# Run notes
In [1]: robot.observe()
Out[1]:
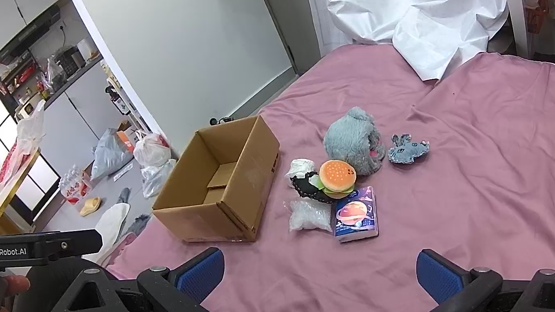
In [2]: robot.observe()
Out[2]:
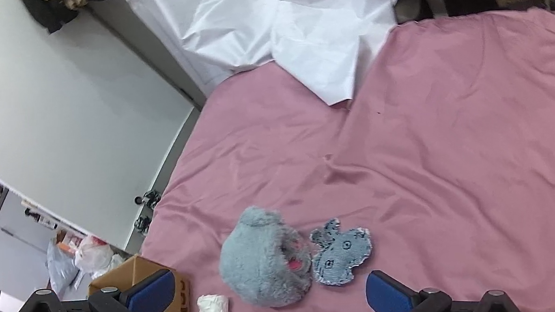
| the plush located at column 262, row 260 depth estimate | 0.26 m |
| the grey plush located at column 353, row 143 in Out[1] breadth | 0.09 m |
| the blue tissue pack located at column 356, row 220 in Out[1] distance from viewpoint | 0.37 m |
